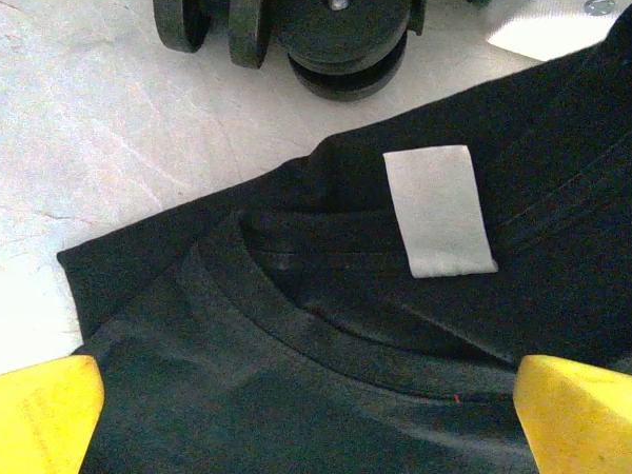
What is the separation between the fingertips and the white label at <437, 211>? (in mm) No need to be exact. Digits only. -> 73
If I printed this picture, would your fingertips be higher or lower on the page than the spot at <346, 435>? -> higher
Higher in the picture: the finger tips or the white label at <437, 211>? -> the white label at <437, 211>
